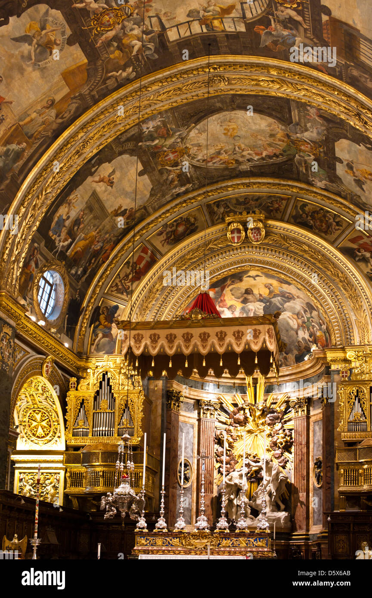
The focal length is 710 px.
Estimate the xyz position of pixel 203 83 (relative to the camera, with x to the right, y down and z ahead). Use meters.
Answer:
(0.40, -5.13, 16.98)

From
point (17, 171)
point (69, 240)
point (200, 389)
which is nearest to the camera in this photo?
point (17, 171)

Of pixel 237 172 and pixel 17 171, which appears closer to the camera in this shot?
pixel 17 171

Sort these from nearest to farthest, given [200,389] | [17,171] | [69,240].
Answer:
[17,171] < [69,240] < [200,389]

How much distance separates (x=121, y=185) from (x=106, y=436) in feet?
22.3

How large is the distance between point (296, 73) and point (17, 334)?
878cm

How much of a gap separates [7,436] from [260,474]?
9971mm

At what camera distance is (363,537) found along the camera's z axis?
17859 mm

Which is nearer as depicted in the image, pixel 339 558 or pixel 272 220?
pixel 339 558

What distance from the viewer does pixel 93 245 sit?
19922 millimetres

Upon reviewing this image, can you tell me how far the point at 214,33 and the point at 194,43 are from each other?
0.52 metres

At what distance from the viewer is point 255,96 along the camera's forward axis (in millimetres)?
17391

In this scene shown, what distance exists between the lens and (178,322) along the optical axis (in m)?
14.3

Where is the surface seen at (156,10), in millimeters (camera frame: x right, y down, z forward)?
(-616, -5951, 14680)

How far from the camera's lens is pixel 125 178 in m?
19.0

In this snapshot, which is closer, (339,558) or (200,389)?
(339,558)

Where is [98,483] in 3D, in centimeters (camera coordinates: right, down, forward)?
(-230, 485, 1873)

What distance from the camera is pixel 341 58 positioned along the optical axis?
14672mm

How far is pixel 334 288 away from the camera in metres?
20.8

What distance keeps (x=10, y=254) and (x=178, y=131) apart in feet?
18.1

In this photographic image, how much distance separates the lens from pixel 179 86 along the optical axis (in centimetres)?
1691

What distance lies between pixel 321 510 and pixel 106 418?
6.80m

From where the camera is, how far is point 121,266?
833 inches
